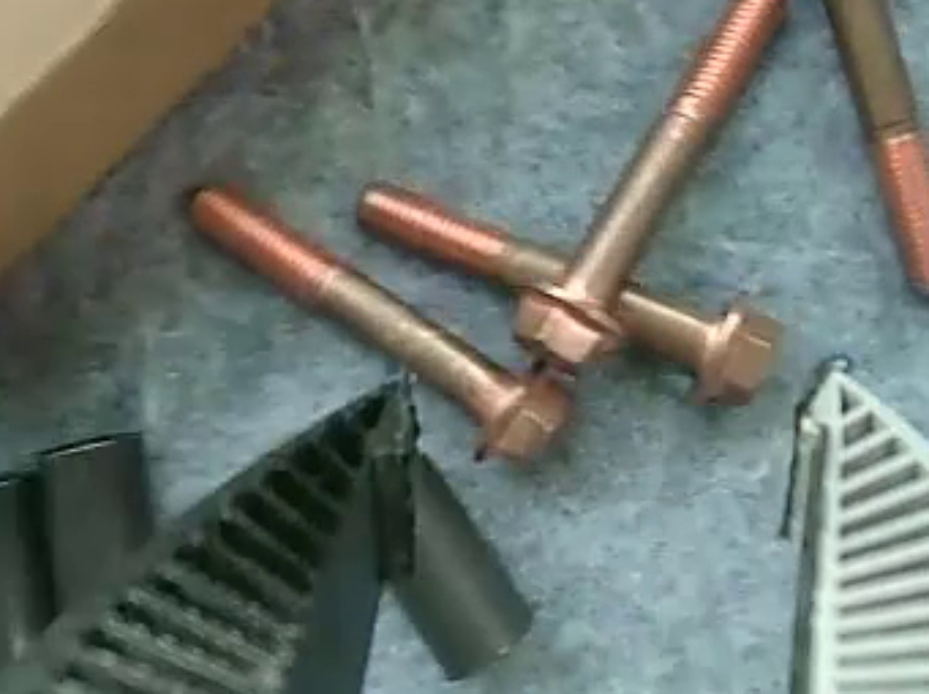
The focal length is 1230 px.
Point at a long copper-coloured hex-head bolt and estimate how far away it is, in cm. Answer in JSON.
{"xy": [521, 409], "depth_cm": 20.0}
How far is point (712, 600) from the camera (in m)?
0.211
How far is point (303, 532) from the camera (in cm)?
10.7
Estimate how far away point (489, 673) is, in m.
0.213
